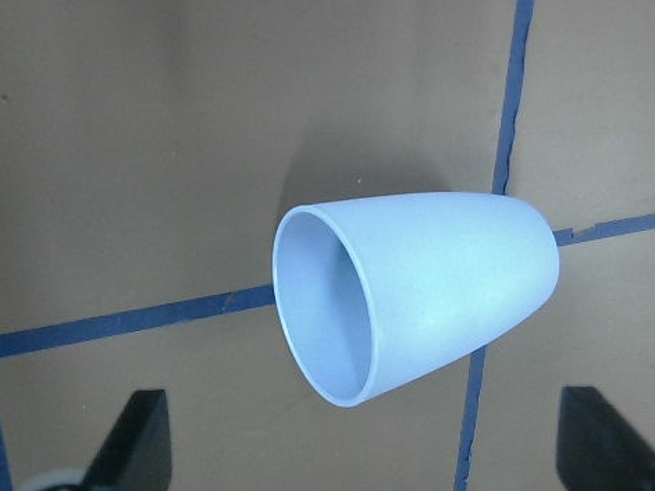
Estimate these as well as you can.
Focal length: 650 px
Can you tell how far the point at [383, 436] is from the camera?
That's 349mm.

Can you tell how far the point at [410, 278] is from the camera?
That's 227mm.

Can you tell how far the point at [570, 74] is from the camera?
That's 315mm.

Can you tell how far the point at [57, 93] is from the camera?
That's 222mm.

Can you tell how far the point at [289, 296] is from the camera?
That's 273mm.

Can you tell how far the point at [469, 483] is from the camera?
That's 395mm.

